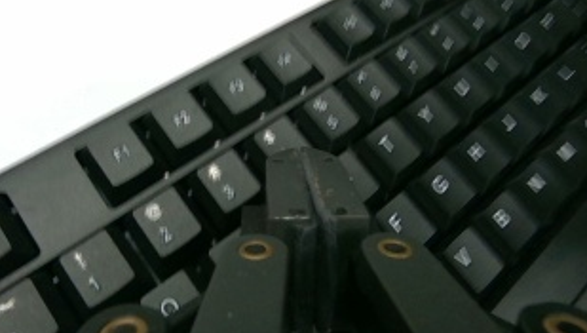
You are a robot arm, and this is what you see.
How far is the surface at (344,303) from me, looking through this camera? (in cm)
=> 8.0 centimeters
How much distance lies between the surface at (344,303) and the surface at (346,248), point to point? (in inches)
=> 0.4 inches
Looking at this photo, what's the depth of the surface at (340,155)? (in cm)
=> 12.1 centimeters
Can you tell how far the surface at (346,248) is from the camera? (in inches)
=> 3.0 inches
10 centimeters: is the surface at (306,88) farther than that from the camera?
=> yes
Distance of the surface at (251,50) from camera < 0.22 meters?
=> yes
